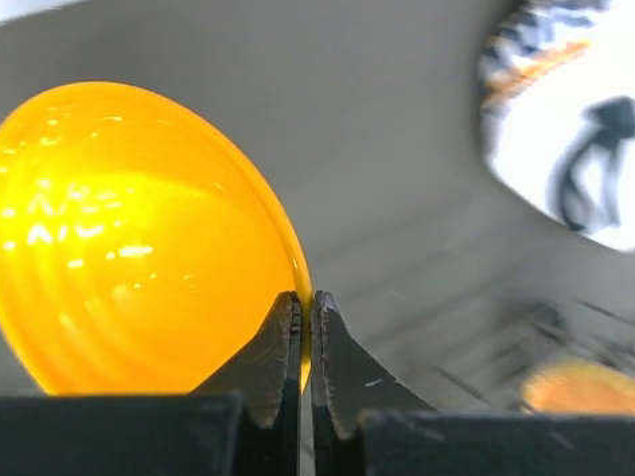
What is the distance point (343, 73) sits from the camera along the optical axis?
33.1cm

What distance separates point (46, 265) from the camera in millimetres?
186

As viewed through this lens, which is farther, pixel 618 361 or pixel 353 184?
pixel 618 361

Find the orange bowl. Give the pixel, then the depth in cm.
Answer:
[124,238], 18.7 cm

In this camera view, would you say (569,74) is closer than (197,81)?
No

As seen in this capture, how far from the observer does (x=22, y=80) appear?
0.248 metres

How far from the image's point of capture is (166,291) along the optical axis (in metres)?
0.192

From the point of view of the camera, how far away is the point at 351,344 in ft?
0.339

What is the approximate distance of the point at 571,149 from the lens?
16.49 inches

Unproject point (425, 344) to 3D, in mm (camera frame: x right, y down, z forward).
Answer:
(86, 85, 420)

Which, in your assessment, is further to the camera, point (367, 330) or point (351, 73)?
point (367, 330)

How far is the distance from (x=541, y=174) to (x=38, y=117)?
372 millimetres

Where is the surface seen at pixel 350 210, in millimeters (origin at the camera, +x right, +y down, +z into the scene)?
(22, -19, 356)

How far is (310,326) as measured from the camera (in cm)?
12.1

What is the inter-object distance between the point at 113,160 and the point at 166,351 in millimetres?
72

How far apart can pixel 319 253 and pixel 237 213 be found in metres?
0.183

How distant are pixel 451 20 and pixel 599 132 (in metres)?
0.154

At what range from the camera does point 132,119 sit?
15.9 cm
